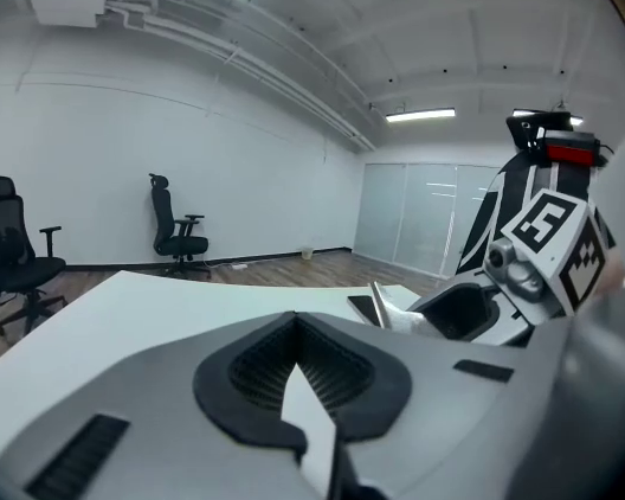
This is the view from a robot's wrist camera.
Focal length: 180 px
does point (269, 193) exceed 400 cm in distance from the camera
Nope.

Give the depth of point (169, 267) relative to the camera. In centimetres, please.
185 cm.

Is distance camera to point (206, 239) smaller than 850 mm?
Nope.

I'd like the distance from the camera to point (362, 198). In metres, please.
4.42 m.

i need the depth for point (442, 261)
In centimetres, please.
339 cm.

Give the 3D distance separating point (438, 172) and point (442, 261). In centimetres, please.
186 cm.

